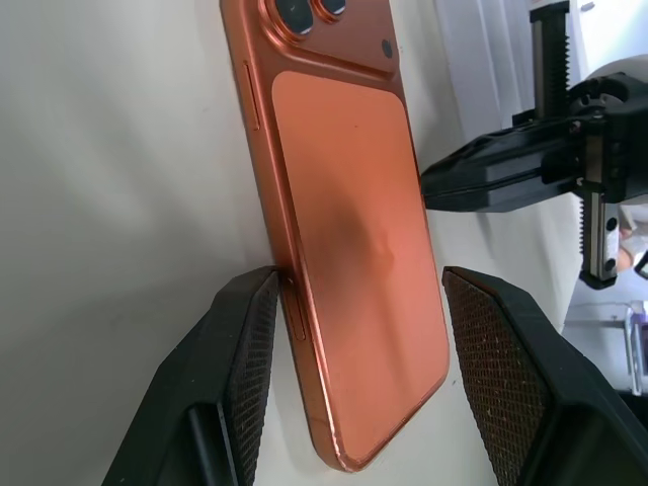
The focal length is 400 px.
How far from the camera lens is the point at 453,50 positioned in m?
0.213

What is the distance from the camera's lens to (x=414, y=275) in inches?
5.35

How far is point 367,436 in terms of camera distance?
110 millimetres

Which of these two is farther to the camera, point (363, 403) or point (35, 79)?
point (363, 403)

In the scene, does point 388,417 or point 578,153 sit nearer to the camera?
point 388,417

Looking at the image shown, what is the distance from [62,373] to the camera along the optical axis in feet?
0.225

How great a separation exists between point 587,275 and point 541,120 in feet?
0.239

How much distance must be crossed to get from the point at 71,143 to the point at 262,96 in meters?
0.043

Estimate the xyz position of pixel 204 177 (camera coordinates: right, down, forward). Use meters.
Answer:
(-0.027, -0.015, 0.090)

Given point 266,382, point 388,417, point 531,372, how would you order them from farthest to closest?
point 388,417
point 266,382
point 531,372

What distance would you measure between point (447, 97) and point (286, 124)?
141 mm

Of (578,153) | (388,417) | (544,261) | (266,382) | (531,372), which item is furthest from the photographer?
(544,261)

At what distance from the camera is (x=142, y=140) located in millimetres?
82

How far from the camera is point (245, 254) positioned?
0.096m

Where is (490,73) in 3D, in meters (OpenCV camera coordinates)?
(0.094, -0.097, 0.224)

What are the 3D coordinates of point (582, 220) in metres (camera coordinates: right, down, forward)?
(0.113, -0.011, 0.174)

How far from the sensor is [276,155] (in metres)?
0.096

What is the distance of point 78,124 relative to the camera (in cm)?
7.3

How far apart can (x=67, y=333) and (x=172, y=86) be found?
5.4 cm

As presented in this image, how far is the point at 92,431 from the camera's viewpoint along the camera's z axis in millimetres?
71

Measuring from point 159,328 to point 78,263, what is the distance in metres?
0.020

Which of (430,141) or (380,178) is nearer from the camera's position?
(380,178)
